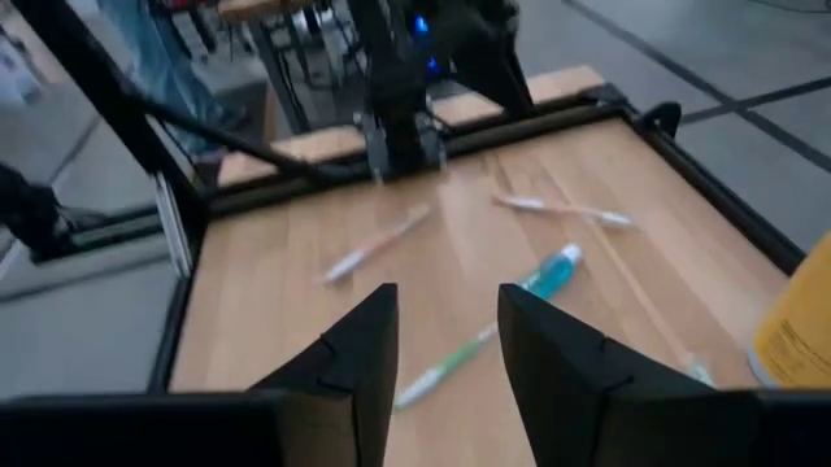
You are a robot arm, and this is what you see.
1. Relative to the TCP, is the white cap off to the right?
Yes.
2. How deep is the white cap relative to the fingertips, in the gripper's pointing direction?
371 mm.
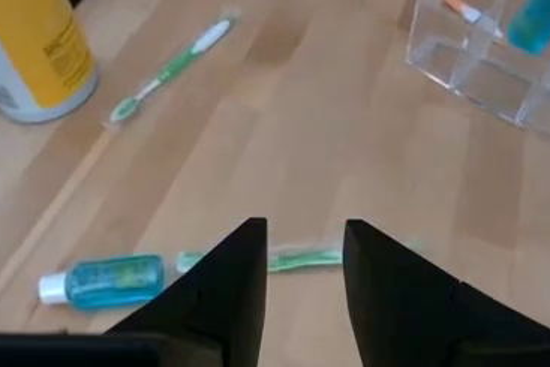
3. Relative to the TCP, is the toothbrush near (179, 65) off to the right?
No.
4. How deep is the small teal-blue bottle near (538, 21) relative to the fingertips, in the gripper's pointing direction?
322 mm.
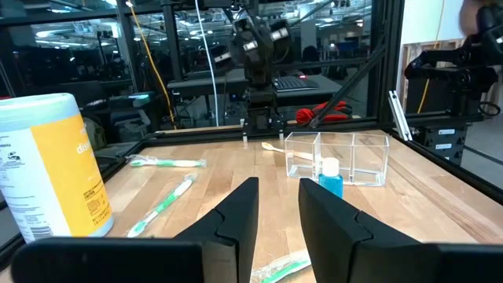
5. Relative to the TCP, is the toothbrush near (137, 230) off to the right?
No.
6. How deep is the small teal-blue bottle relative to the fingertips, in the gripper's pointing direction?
230 mm.
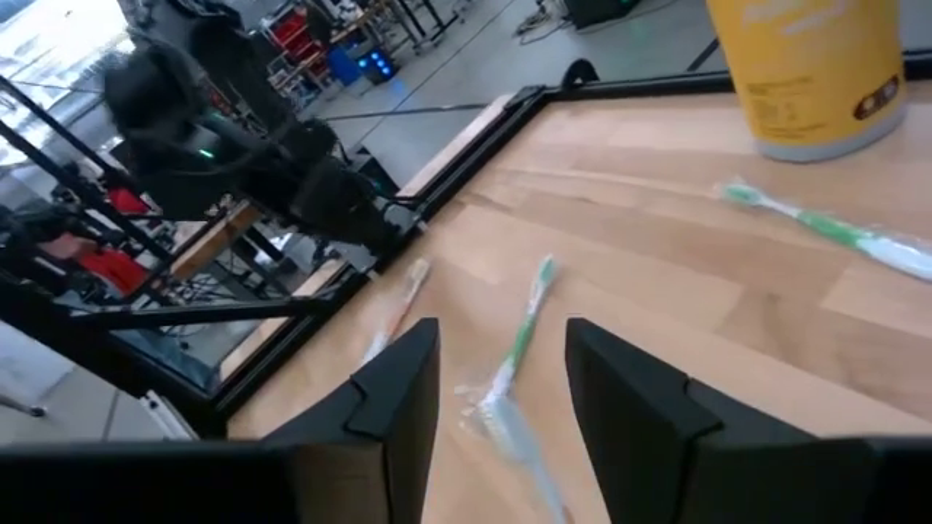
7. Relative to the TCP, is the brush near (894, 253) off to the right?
Yes.
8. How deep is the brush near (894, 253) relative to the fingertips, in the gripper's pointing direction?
186 mm.
